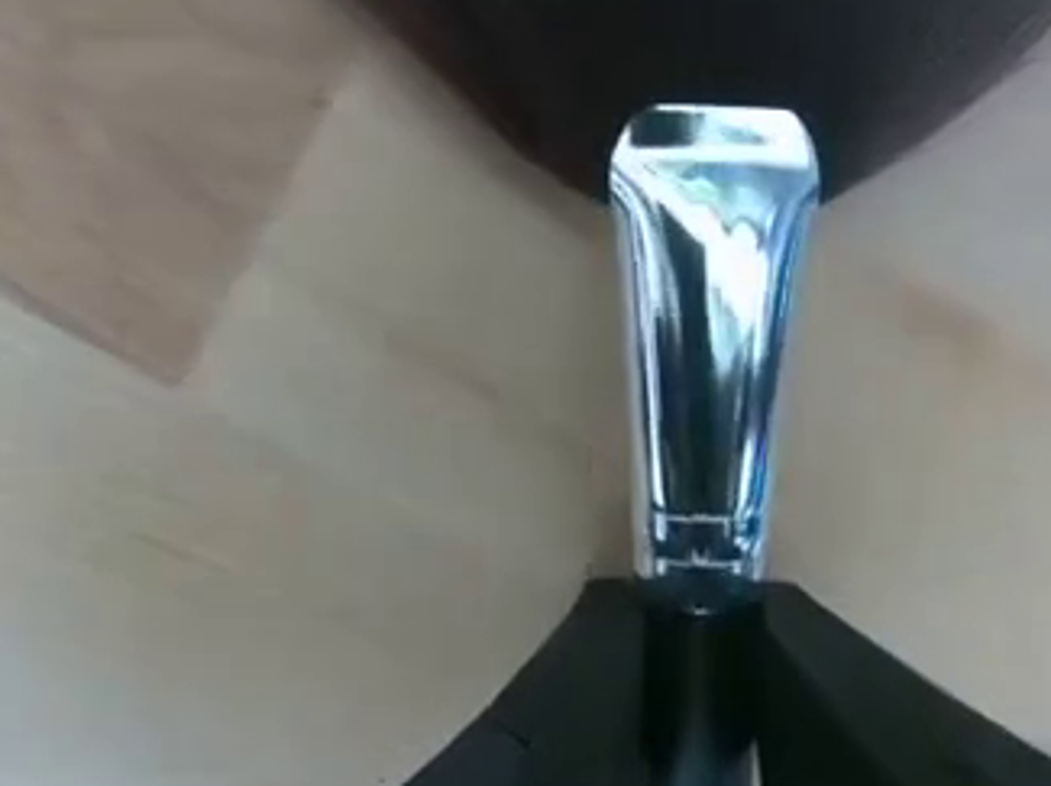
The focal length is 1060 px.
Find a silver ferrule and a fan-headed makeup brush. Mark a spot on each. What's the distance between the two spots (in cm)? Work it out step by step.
Silver ferrule: pixel (716, 179), depth ~ 9.2 cm
Fan-headed makeup brush: pixel (745, 11), depth ~ 9.4 cm
Offset in the image plane ~ 1.6 cm
Depth offset = 9.4 - 9.2 = 0.2 cm
Total distance = sqrt(offset in the image plane**2 + depth offset**2) = sqrt(1.6**2 + 0.2**2) = 1.6 cm
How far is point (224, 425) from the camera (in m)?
0.10
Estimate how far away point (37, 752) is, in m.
0.10
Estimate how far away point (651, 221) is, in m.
0.09
